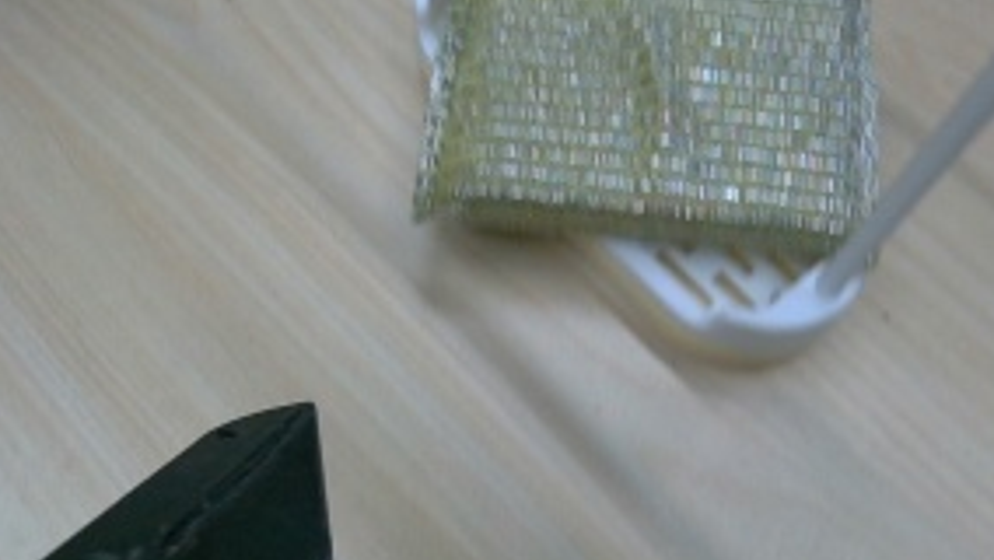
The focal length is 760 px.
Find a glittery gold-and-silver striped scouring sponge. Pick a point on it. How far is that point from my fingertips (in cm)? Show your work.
Where the fingertips would meet: pixel (657, 432), depth ≈ 11.2 cm
Glittery gold-and-silver striped scouring sponge: pixel (652, 99), depth ≈ 21.0 cm
Ahead = object depth − fingertip depth = 21.0 − 11.2 = 9.8 cm
Right of the fingertips ≈ 0.7 cm
Down from the fingertips ≈ -8.6 cm
Straight-line distance = √(ahead² + right² + down²) = √(9.8² + 0.7² + (-8.6)²) = 13.1 cm
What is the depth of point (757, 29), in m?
0.22
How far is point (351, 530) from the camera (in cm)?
19.4
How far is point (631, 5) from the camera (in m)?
0.22
